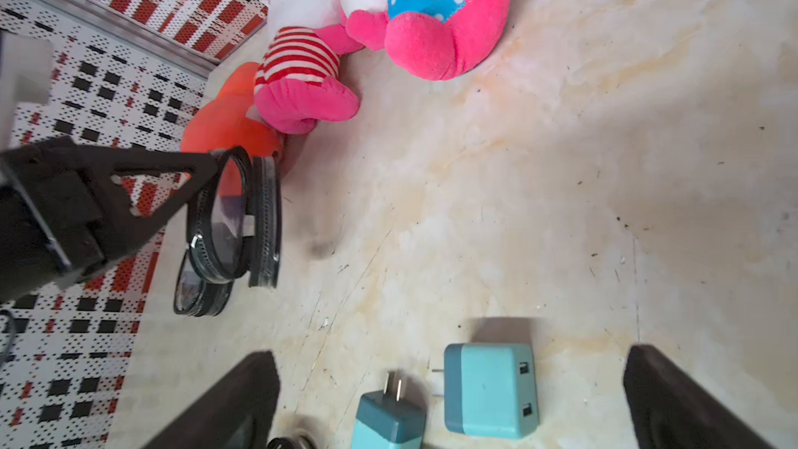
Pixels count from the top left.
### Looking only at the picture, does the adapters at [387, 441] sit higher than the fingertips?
No.

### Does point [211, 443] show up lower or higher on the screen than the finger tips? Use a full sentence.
Point [211, 443] is lower in the photo.

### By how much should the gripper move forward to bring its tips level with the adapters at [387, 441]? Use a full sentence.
The forward offset of the adapters at [387, 441] from the gripper's fingertips along the gripper's axis is 2.7 in.

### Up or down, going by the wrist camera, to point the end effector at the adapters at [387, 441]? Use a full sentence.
To point right at the adapters at [387, 441], the image-frame shift for the gripper is down.

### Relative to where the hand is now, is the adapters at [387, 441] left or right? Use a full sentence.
The side of the gripper that the adapters at [387, 441] is on is the left.

